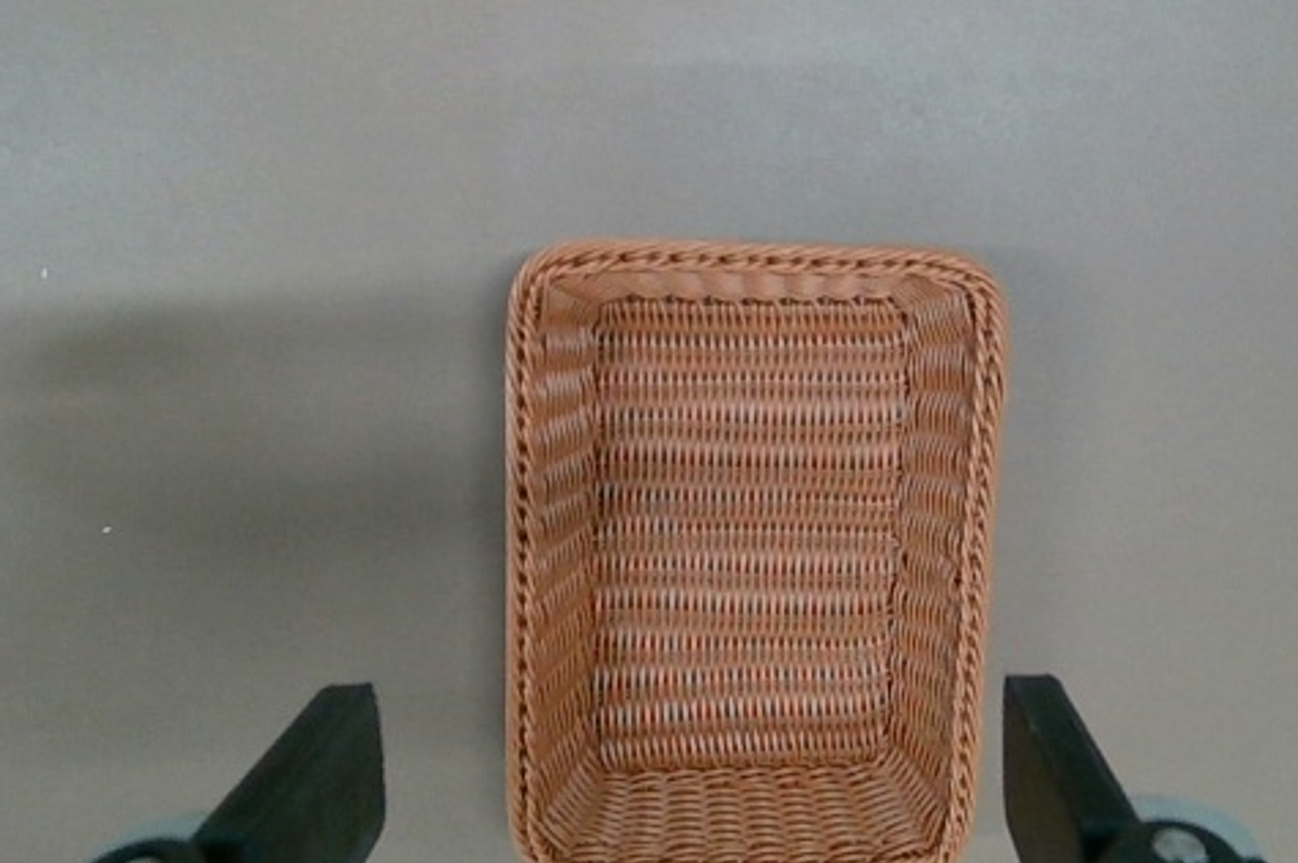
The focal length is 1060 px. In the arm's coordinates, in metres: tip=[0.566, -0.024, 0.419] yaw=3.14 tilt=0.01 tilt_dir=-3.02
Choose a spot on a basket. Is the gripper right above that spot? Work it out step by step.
Basket: pixel (752, 430)
Going straight down, the gripper lands at: (728, 336)
Gap right in the image ≈ 0.012 m
Gap up in the image ≈ -0.052 m
Image right, in the arm's axes = (cos(yaw), sin(yaw)) = (cos(3.14), sin(3.14)) = (-1.000, 0.002)
Image up, in the arm's axes = (-sin(yaw), cos(yaw)) = (-0.002, -1.000)
Move = gap right * image right + gap up * image up = 0.012 * (-1.000, 0.002) + (-0.052) * (-0.002, -1.000) = (-0.012, 0.052) m
Goal = tip + move = (0.566, -0.024) + (-0.012, 0.052) = (0.554, 0.028) m
Length of the move = sqrt((-0.012)^2 + 0.052^2) = 0.053 m
Lined up (within 0.02 m)? 0.053 >= 0.02, so no
